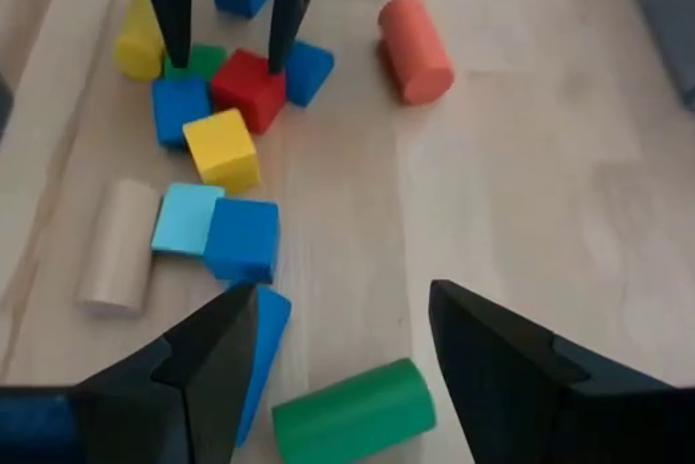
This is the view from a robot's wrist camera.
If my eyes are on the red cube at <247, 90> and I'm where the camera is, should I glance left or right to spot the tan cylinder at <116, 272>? left
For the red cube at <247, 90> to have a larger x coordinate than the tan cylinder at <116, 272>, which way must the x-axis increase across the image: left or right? right
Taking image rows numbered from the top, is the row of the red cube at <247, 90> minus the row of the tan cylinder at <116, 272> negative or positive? negative
